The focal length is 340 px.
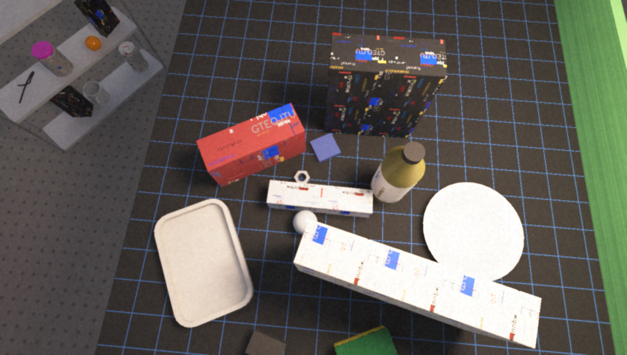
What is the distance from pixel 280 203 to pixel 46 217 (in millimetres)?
1487

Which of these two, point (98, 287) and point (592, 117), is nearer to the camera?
point (592, 117)

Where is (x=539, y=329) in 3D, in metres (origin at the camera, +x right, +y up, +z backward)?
(0.378, -0.254, -0.566)

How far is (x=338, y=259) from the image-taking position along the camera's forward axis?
1.359 ft

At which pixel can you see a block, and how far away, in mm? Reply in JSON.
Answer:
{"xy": [265, 344], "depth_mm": 532}

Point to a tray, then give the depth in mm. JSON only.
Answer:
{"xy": [202, 262], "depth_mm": 593}

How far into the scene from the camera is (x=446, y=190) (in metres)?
0.624

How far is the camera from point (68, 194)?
5.114ft

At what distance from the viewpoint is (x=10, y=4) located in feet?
3.842

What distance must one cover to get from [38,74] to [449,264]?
171.4 centimetres

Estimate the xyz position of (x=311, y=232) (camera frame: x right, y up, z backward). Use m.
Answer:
(-0.002, -0.069, -0.424)

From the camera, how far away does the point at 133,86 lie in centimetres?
172.2

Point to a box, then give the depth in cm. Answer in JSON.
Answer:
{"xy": [253, 145], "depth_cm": 56.6}

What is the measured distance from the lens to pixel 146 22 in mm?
1867

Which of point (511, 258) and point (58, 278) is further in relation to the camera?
point (58, 278)

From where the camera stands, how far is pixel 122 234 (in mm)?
1502

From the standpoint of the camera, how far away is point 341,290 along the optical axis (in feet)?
1.913

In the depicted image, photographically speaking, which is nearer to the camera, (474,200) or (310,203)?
(310,203)

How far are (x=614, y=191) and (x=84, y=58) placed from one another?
1798 mm

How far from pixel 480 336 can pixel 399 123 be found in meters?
0.385
